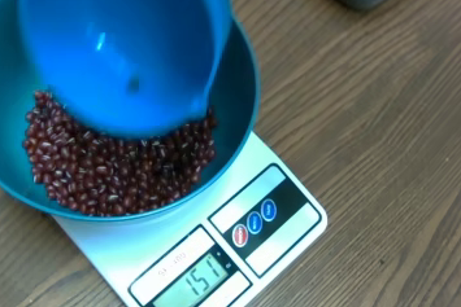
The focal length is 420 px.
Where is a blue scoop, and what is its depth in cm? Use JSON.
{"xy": [124, 36], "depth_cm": 17.8}
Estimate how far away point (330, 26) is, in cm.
37.8
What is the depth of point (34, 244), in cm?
30.5
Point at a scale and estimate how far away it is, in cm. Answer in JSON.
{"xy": [190, 259], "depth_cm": 28.9}
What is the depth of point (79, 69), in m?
0.187
